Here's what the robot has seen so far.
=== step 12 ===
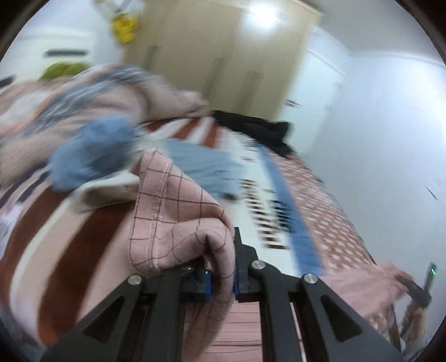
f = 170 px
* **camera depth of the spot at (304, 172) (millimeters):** 850
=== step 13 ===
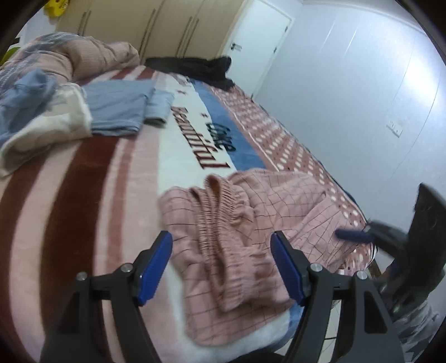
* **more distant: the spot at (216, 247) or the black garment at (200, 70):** black garment at (200, 70)
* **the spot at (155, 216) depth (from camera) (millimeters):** 190
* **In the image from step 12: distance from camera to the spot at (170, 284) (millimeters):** 62
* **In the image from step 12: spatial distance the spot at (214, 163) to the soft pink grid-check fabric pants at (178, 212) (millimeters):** 350
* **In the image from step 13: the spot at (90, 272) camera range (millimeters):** 115
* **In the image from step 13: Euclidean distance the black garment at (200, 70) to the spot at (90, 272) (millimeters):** 1032
